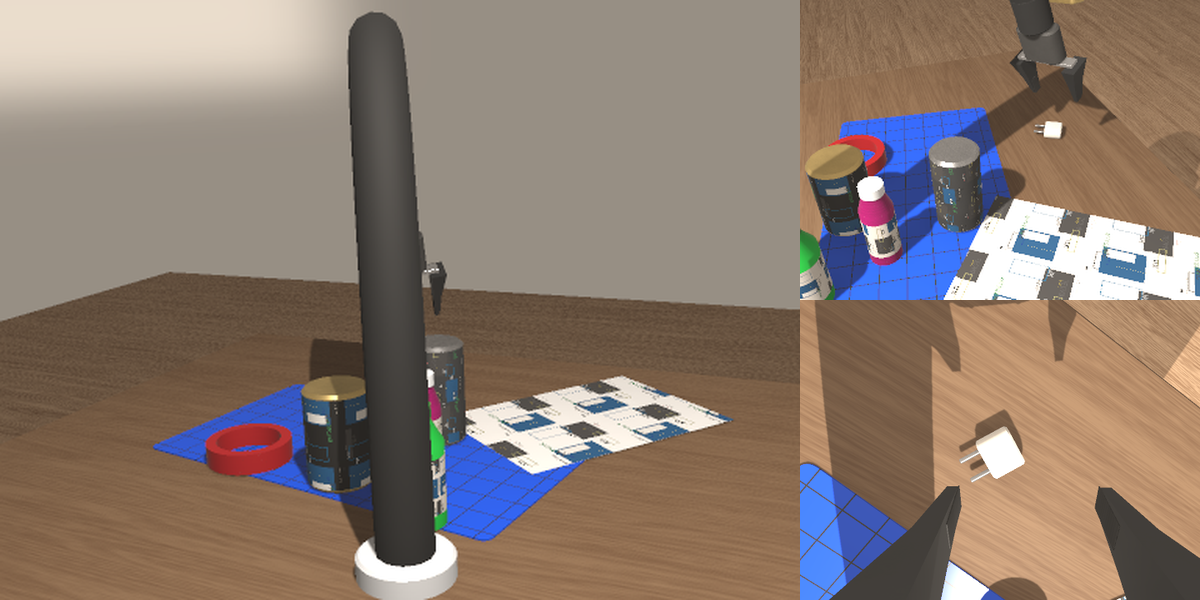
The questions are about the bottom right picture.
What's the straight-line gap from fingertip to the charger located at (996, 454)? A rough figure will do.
7 cm
